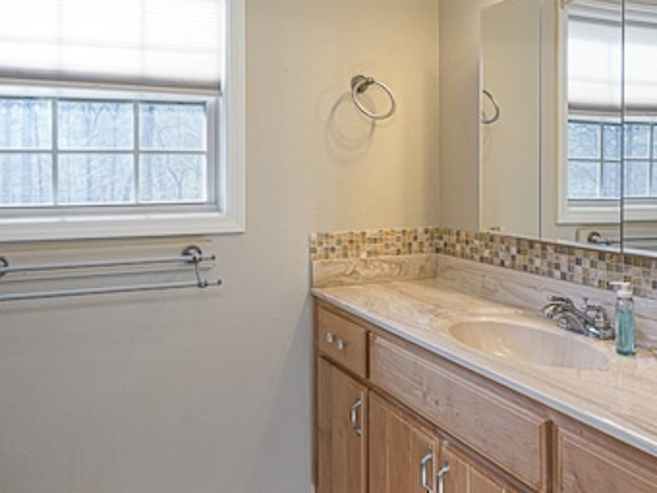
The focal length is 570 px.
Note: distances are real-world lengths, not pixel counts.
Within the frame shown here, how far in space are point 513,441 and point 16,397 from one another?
5.00ft

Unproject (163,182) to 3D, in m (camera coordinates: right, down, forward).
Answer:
(-0.62, -0.24, 2.06)

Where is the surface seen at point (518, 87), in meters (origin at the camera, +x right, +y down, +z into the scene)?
(0.65, -0.56, 2.03)

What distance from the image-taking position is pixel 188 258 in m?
2.03

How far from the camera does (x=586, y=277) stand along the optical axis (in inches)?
74.0

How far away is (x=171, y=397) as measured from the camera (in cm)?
208

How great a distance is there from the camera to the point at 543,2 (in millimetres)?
1901

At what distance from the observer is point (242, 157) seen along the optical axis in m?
2.08

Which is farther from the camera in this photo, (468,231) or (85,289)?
(468,231)

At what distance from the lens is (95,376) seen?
1956 millimetres

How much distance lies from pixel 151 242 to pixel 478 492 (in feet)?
4.10

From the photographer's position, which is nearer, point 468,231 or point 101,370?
point 101,370

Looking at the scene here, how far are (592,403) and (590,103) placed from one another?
0.98m

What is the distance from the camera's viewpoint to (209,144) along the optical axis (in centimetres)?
211

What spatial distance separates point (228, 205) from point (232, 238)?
0.41ft

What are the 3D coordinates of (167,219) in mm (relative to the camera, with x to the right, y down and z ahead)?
(-587, -99, 1996)

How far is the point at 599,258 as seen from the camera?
6.03 feet

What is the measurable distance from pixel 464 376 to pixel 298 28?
4.51 feet

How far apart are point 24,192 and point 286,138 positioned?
97 cm

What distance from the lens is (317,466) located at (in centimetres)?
234
